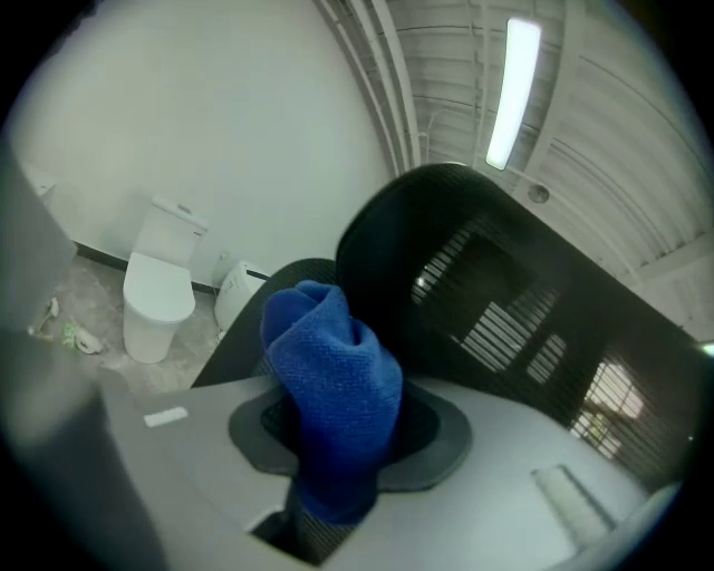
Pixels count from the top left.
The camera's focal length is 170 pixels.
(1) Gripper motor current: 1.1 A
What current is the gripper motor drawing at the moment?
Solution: 1.1 A
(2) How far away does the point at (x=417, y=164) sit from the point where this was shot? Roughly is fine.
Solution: roughly 1.76m
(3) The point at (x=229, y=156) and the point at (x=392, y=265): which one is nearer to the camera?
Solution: the point at (x=392, y=265)
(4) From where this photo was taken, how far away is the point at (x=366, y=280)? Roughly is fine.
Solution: roughly 0.10m
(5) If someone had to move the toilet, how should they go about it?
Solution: Lift carefully; it's heavy and breakable.
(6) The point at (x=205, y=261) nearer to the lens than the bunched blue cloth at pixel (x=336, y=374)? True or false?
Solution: false
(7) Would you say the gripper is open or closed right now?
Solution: The gripper is closed around something it is holding.
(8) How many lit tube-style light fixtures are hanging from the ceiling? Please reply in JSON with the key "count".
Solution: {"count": 1}
